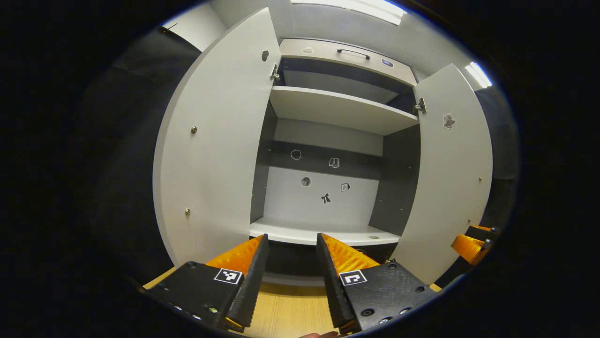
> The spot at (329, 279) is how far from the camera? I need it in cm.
The camera sees the spot at (329, 279) at a depth of 7 centimetres.
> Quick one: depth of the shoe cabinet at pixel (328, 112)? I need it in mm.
The estimated depth of the shoe cabinet at pixel (328, 112) from the camera is 378 millimetres.
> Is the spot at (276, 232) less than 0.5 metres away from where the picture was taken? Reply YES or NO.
YES
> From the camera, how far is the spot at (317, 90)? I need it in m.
The camera sees the spot at (317, 90) at a depth of 0.27 metres.
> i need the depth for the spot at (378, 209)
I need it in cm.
Looking through the camera, the spot at (378, 209) is about 43 centimetres away.
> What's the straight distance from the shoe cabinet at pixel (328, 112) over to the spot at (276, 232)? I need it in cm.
From the shoe cabinet at pixel (328, 112) to the spot at (276, 232) it is 38 centimetres.
